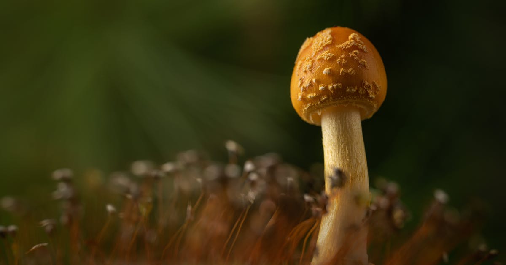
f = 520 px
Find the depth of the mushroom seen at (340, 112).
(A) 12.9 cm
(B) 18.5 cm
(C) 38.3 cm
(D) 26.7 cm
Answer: A
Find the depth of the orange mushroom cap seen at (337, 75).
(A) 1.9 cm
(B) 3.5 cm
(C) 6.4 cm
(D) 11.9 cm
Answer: D
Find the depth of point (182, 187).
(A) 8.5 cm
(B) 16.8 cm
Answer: B
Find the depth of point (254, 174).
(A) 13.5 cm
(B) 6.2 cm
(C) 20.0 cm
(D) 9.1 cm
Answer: A
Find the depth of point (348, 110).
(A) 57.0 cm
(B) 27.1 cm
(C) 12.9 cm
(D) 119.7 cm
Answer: C
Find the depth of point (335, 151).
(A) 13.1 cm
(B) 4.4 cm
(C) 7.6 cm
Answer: A
